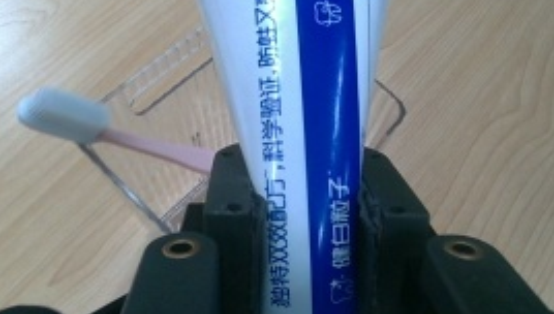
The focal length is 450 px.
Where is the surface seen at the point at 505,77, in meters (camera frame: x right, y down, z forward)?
(0.171, -0.059, 0.344)

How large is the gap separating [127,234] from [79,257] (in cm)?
3.0

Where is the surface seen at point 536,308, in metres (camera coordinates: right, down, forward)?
(0.036, 0.021, 0.061)

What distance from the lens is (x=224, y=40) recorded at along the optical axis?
0.087 metres

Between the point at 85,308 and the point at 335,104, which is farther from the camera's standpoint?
the point at 85,308

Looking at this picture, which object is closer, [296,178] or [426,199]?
[296,178]

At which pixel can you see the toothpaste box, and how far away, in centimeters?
[306, 127], 8.4 centimeters

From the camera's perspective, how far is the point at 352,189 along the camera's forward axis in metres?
0.087

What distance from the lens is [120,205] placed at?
278mm

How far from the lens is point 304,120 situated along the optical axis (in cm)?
8.4

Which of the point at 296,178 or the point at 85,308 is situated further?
the point at 85,308

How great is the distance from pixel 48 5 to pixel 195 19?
11.5 centimetres

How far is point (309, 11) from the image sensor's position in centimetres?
8.4

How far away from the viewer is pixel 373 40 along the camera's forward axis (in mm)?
90

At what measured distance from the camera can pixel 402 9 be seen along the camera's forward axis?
37.1 centimetres

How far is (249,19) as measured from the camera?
0.279 feet

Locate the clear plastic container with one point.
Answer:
[143, 96]

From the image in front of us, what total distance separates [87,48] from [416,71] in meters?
0.245

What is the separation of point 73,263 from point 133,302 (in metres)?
0.225

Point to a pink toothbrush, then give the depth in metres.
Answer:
[91,131], 0.164 metres
